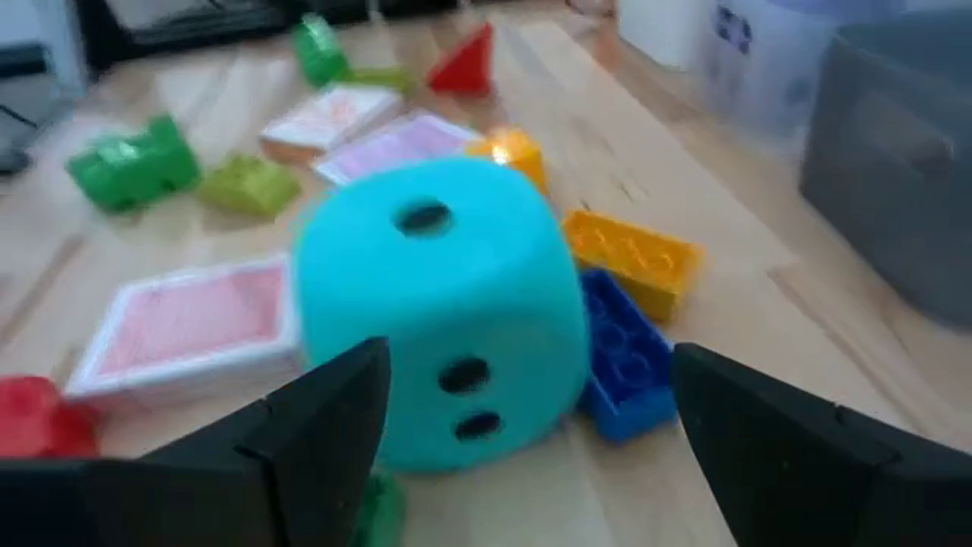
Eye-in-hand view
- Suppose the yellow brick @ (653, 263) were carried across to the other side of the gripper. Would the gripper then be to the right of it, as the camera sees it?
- Yes
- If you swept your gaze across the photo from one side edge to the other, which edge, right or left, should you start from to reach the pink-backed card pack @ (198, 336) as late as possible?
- Right
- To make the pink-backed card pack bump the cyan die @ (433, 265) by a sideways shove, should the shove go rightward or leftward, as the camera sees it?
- Rightward
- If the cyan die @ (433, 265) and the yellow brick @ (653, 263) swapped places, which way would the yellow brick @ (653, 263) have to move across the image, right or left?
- Left
